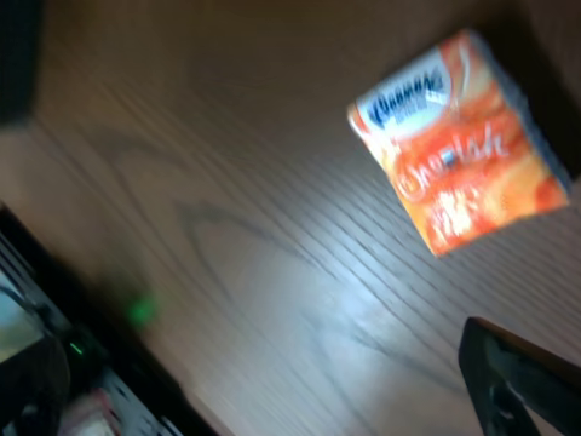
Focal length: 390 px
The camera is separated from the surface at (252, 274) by 10.2 in.
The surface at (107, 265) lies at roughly 13.5 in from the camera.
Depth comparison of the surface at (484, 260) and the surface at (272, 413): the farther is the surface at (272, 413).
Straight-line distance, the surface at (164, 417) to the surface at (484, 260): 11.3 in.
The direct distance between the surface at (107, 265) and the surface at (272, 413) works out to 7.5 in.
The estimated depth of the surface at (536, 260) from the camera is 7.0 in.
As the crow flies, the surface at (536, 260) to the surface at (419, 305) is 2.3 in.
